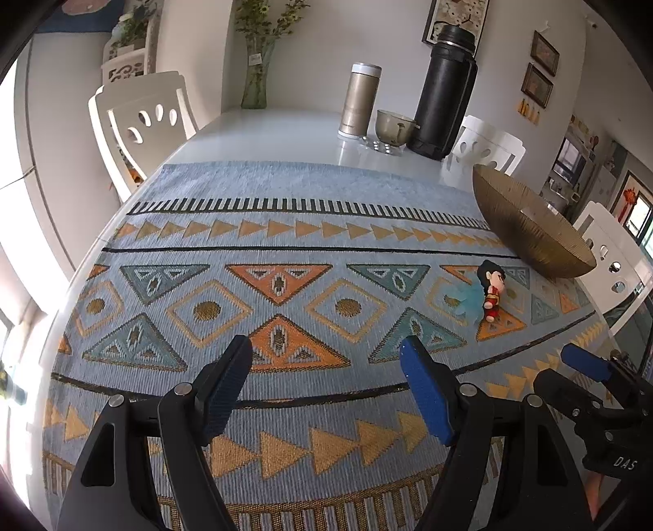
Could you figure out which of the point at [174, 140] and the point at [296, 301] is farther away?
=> The point at [174, 140]
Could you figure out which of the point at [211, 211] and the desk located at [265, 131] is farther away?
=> The desk located at [265, 131]
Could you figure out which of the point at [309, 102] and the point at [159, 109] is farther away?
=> The point at [309, 102]
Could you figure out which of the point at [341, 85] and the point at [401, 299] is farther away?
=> The point at [341, 85]
